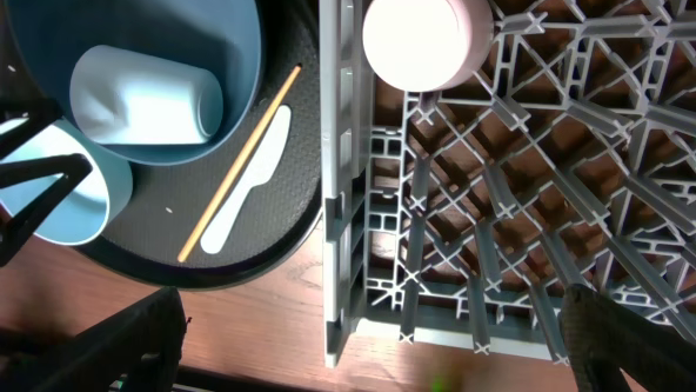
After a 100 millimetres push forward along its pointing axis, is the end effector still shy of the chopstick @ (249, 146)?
yep
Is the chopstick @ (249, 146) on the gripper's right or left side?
Pretty sure it's left.
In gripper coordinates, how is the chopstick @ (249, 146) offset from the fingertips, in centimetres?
In the end effector's own frame, reaching the chopstick @ (249, 146) takes a move of 11.0 centimetres to the left, 4.3 centimetres down and 24.4 centimetres forward.
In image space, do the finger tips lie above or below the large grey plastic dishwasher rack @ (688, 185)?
In the photo, the finger tips are below the large grey plastic dishwasher rack @ (688, 185).
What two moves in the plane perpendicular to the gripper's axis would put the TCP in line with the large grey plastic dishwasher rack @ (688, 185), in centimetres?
It's 22.9 centimetres to the right and 4.8 centimetres down in the gripper's frame.
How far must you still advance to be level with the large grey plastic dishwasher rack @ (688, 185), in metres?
0.178 metres forward.
